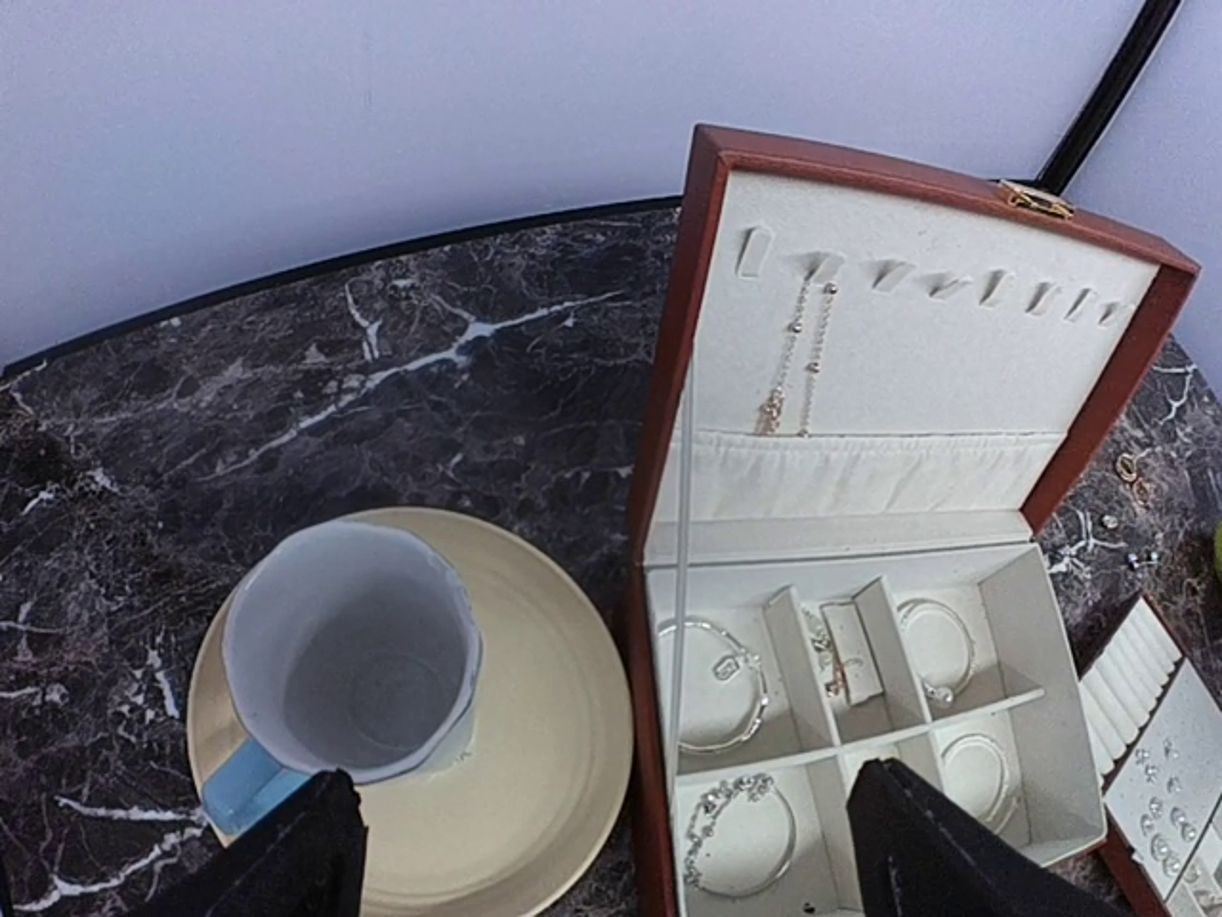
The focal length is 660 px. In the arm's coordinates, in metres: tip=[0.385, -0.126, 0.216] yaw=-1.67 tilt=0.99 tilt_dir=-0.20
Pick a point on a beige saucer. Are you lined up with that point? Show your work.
Beige saucer: at (489, 835)
Spot straight below the gripper: (542, 825)
Offset right in the picture ~ -0.024 m
Offset up in the picture ~ -0.005 m
Picture right, in the arm's axes = (cos(yaw), sin(yaw)) = (cos(-1.67), sin(-1.67)) = (-0.099, -0.995)
Picture up, in the arm's axes = (-sin(yaw), cos(yaw)) = (0.995, -0.099)
Move = offset right * picture right + offset up * picture up = -0.024 * (-0.099, -0.995) + (-0.005) * (0.995, -0.099) = (-0.003, 0.024) m
New position = tip + move = (0.385, -0.126) + (-0.003, 0.024) = (0.382, -0.102) m
Distance to move = sqrt((-0.003)**2 + 0.024**2) = 0.024 m
Lined up (within 0.02 m)? 0.024 >= 0.02, so no
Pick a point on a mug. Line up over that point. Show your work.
Mug: at (350, 640)
Spot straight below the gripper: (542, 825)
Offset right in the picture ~ -0.082 m
Offset up in the picture ~ 0.069 m
Picture right, in the arm's axes = (cos(yaw), sin(yaw)) = (cos(-1.67), sin(-1.67)) = (-0.099, -0.995)
Picture up, in the arm's axes = (-sin(yaw), cos(yaw)) = (0.995, -0.099)
Move = offset right * picture right + offset up * picture up = -0.082 * (-0.099, -0.995) + 0.069 * (0.995, -0.099) = (0.077, 0.075) m
New position = tip + move = (0.385, -0.126) + (0.077, 0.075) = (0.462, -0.051) m
Distance to move = sqrt(0.077**2 + 0.075**2) = 0.107 m
Lined up already (within 0.02 m)? 0.107 >= 0.02, so no
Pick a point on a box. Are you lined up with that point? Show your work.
Box: at (905, 348)
Spot straight below the gripper: (542, 825)
Offset right in the picture ~ 0.124 m
Offset up in the picture ~ 0.153 m
Picture right, in the arm's axes = (cos(yaw), sin(yaw)) = (cos(-1.67), sin(-1.67)) = (-0.099, -0.995)
Picture up, in the arm's axes = (-sin(yaw), cos(yaw)) = (0.995, -0.099)
Move = offset right * picture right + offset up * picture up = 0.124 * (-0.099, -0.995) + 0.153 * (0.995, -0.099) = (0.140, -0.139) m
New position = tip + move = (0.385, -0.126) + (0.140, -0.139) = (0.525, -0.265) m
Distance to move = sqrt(0.140**2 + (-0.139)**2) = 0.197 m
Lined up (within 0.02 m)? 0.197 >= 0.02, so no
